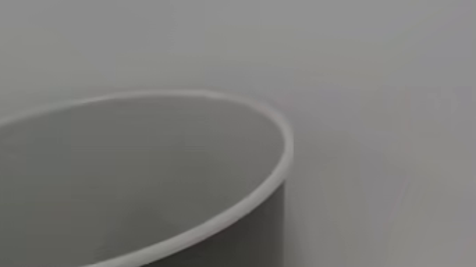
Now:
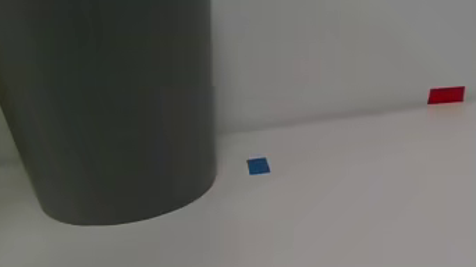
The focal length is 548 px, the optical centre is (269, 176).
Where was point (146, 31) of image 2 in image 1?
out of view
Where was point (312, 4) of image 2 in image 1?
[423, 197]
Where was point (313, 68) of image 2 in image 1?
out of view
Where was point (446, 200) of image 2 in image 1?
out of view
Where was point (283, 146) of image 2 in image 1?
out of view
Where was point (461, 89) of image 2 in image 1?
out of view
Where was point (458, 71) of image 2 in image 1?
out of view
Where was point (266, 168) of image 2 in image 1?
out of view
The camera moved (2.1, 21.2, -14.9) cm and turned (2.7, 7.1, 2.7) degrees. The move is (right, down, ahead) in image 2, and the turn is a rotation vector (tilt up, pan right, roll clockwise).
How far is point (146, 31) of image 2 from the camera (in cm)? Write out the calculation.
Same point in image 1: out of view, so can't triangulate
Depth ~ 37.2 cm
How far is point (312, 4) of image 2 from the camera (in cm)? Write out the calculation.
Same point in image 1: (423, 197)
Lens distortion: small
With the camera's turn undone = (423, 197) rotated by (-2.7, -7.1, -2.7) degrees = (354, 217)
Shift in y = 217 - 4 = 213 px
Pixels from centre = 217 - 176 = 41 px
Depth = (focal length * move down - pixels from centre * move ahead) / shift = (548 * 21.2 - 41 * (-14.9)) / 213 = (11617.6 - (-610.9)) / 213 = 12228.5 / 213 = 57.4 cm
